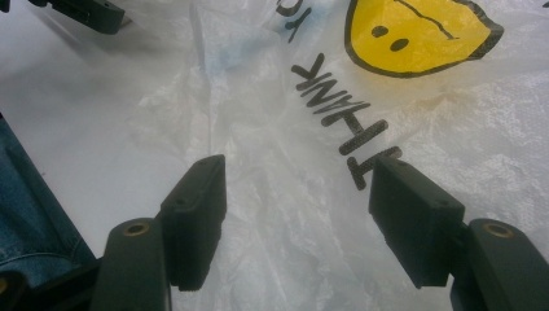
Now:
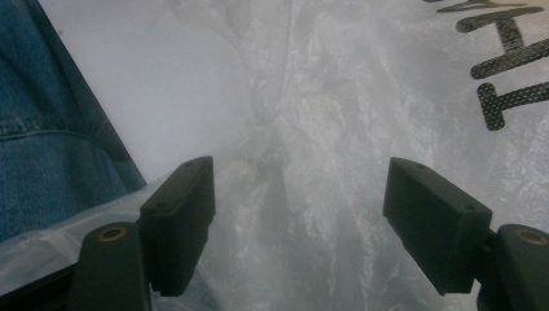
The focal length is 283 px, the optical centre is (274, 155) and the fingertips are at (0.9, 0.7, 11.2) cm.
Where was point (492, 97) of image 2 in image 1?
[356, 166]
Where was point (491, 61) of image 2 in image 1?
[348, 142]
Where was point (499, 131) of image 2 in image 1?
[364, 190]
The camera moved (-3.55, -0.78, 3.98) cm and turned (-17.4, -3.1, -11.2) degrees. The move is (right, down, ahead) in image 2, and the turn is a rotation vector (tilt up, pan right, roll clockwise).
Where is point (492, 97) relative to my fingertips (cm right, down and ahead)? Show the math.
Match in image 1: (356, 166)
Lens distortion: small
Corrected for the turn = (356, 166) rotated by (17.4, 3.1, 11.2) degrees = (380, 97)
Shift in x = 380 - 492 = -112 px
Pixels from centre = 380 - 274 = 106 px
Depth = (focal length * move right - pixels from centre * move ahead) / shift = (283 * (-3.55) - 106 * 3.98) / (-112) = (-1004.65 - 421.88) / (-112) = -1426.53 / (-112) = 12.7 cm
Right of the camera = (x - centre x) * depth / focal length = (492 - 274) * 12.7 / 283 = 9.8 cm
Down from the camera = (y - centre y) * depth / focal length = (97 - 155) * 12.7 / 283 = -2.6 cm
From the fingertips = (right, down, depth) - fingertips = (9.8, -2.6, 12.7) - (0.9, 0.7, 11.2) = (8.9, -3.3, 1.5) cm
Would the fingertips close on that exact spot? no
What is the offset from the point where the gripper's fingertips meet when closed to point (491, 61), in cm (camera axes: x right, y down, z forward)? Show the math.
Match in image 1: (348, 142)
Lens distortion: small
Corrected for the turn = (348, 142) rotated by (17.4, 3.1, 11.2) degrees = (379, 69)
Shift in x = 379 - 491 = -112 px
Pixels from centre = 379 - 274 = 105 px
Depth = (focal length * move right - pixels from centre * move ahead) / shift = (283 * (-3.55) - 105 * 3.98) / (-112) = (-1004.65 - 417.9) / (-112) = -1422.55 / (-112) = 12.7 cm
Right of the camera ≈ 9.9 cm
Down from the camera ≈ -4.3 cm
From the fingertips = (right, down, depth) - fingertips = (9.9, -4.3, 12.7) - (0.9, 0.7, 11.2) = (9.0, -5.0, 1.5) cm
Would the fingertips close on that exact spot? no
